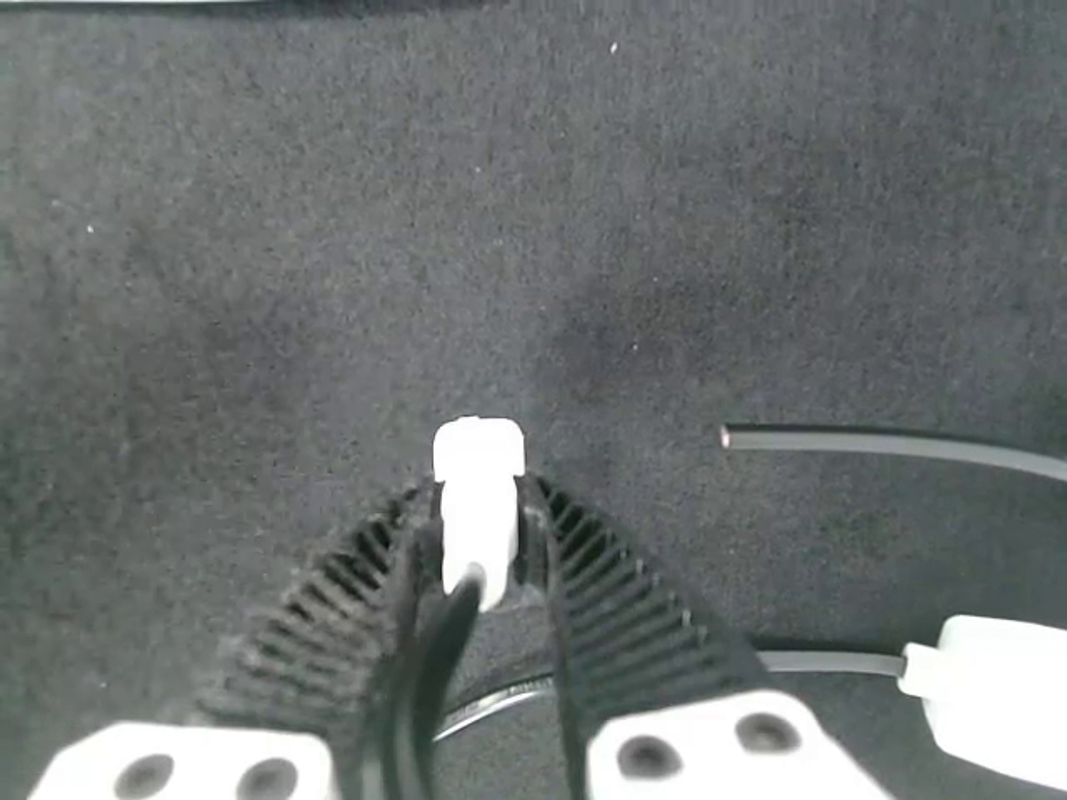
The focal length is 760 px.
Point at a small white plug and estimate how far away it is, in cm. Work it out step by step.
Position in the image: (479, 454)
Opposite edges: (442, 514), (517, 514)
Apparent size = 517 - 442 = 75 px
Physical size ≈ 1.2 cm
Distance = focal length · physical size / apparent size = 760 · 1.2 / 75 = 12.2 cm
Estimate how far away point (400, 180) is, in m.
0.149
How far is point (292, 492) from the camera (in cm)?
16.3
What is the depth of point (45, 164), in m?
0.146
